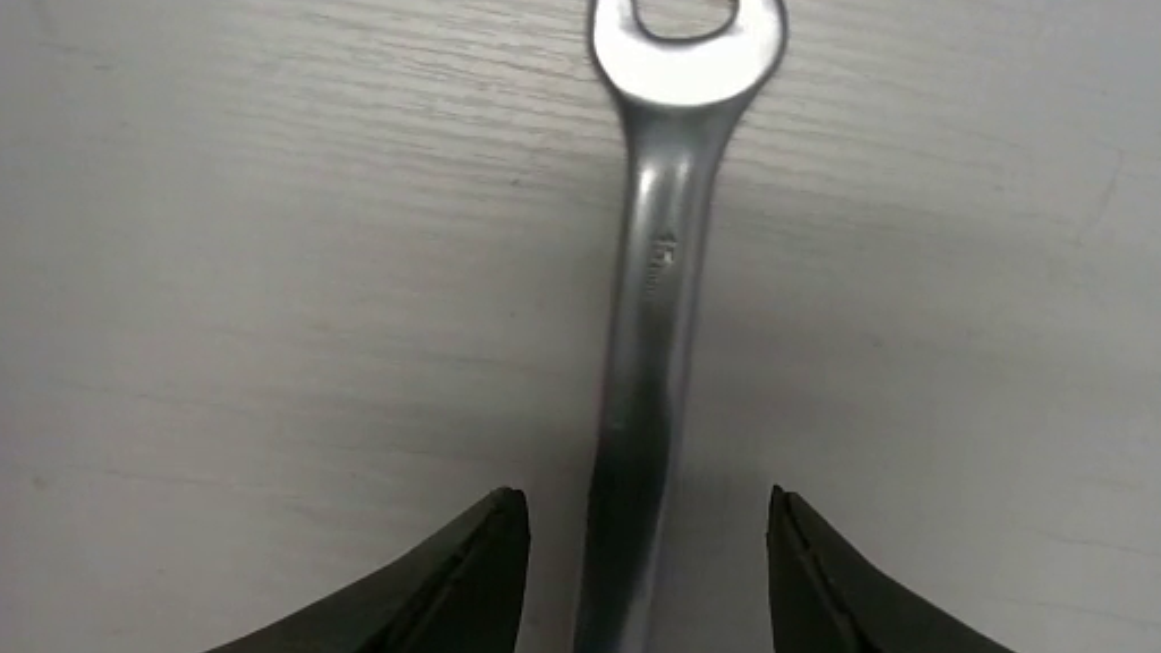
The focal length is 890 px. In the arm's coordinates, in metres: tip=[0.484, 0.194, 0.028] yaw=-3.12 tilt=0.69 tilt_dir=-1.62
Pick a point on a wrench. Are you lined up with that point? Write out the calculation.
Wrench: pixel (679, 89)
Where the gripper would land, going straight down: (645, 503)
Error right in the image: about 0.005 m
Error up in the image: about 0.069 m
Image right, in the arm's axes = (cos(yaw), sin(yaw)) = (cos(-3.12), sin(-3.12)) = (-1.000, -0.022)
Image up, in the arm's axes = (-sin(yaw), cos(yaw)) = (0.022, -1.000)
Move = error right * image right + error up * image up = 0.005 * (-1.000, -0.022) + 0.069 * (0.022, -1.000) = (-0.003, -0.069) m
Target = tip + move = (0.484, 0.194) + (-0.003, -0.069) = (0.481, 0.125) m
Length of the move = sqrt((-0.003)^2 + (-0.069)^2) = 0.069 m
Lined up (within 0.02 m)? 0.069 >= 0.02, so no
